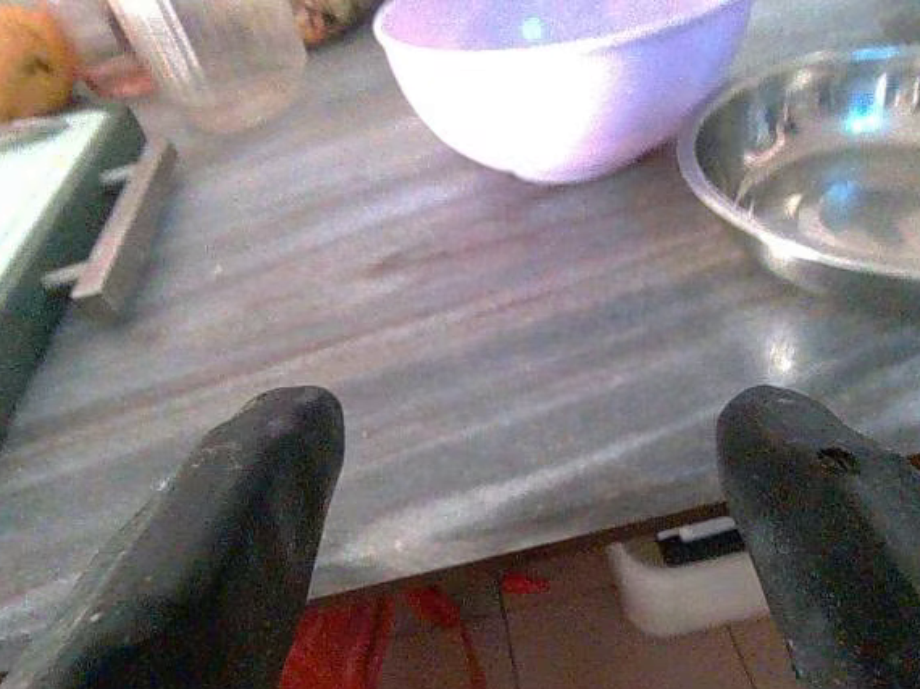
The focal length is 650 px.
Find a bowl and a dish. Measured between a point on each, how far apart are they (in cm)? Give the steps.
Bowl: at (557, 73), depth ~ 18.8 cm
Dish: at (867, 186), depth ~ 20.9 cm
Offset in the image plane ~ 10.6 cm
Depth offset = 20.9 - 18.8 = 2.1 cm
Total distance = sqrt(offset in the image plane**2 + depth offset**2) = sqrt(10.6**2 + 2.1**2) = 10.8 cm
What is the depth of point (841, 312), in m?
0.176
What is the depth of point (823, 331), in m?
0.173
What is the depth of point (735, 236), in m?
0.178
